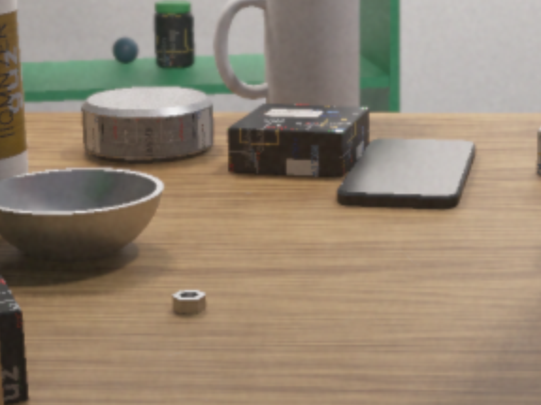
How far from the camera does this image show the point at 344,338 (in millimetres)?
602

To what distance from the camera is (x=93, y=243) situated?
0.697 m

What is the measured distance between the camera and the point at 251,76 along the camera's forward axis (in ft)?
7.206

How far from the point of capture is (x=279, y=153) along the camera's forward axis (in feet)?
2.872

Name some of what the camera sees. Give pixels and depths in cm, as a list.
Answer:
- can [147, 125]: 90.5 cm
- box [298, 140]: 87.0 cm
